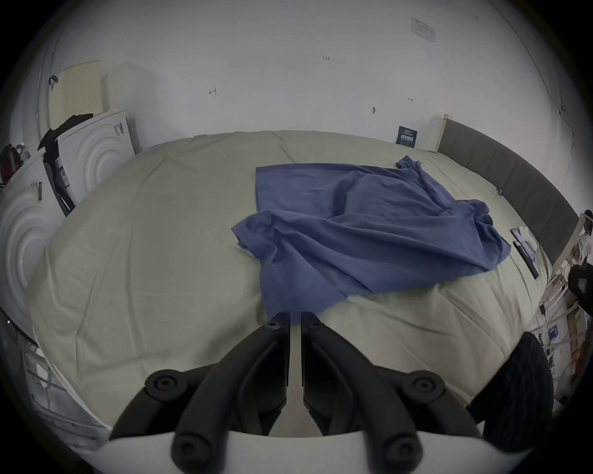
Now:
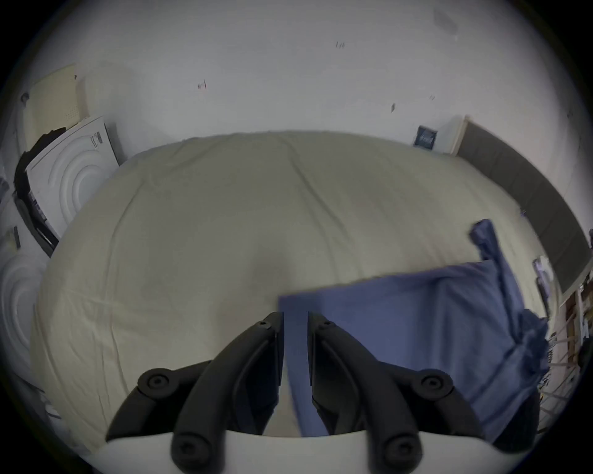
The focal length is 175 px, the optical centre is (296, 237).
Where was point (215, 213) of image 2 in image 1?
[221, 165]
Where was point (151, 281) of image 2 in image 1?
[174, 192]
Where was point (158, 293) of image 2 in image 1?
[178, 195]
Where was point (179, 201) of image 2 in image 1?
[196, 162]
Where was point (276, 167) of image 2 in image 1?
[265, 146]
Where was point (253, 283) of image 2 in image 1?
[239, 186]
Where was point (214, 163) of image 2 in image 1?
[222, 145]
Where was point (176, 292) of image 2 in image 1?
[191, 193]
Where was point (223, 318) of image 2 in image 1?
[217, 198]
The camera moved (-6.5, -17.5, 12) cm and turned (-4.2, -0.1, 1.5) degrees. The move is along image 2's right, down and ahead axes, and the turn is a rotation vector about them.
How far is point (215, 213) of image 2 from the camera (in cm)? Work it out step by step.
Same point in image 1: (221, 165)
Lens distortion: too large to triangulate
Estimated depth ≈ 27.6 cm
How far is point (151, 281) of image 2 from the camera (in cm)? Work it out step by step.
Same point in image 1: (174, 192)
Lens distortion: too large to triangulate
Estimated depth ≈ 18.6 cm
